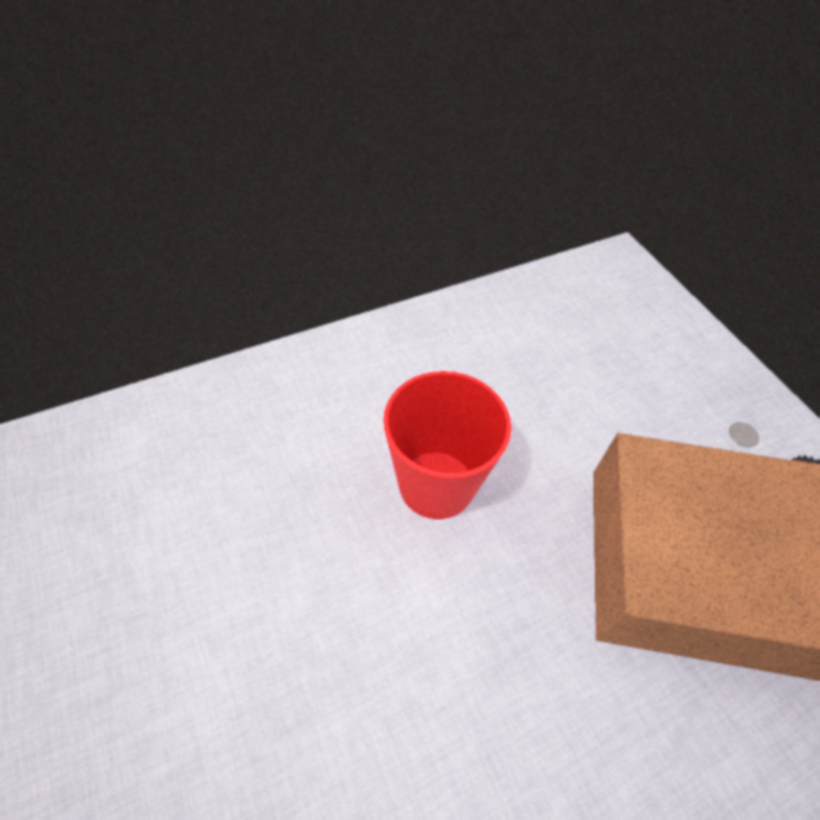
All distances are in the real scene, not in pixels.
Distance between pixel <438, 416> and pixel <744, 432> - 260mm
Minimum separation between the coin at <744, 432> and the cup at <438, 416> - 215mm
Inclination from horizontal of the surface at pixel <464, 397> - 82°
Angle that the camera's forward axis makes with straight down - 35°
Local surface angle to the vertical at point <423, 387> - 9°
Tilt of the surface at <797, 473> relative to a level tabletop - 0°
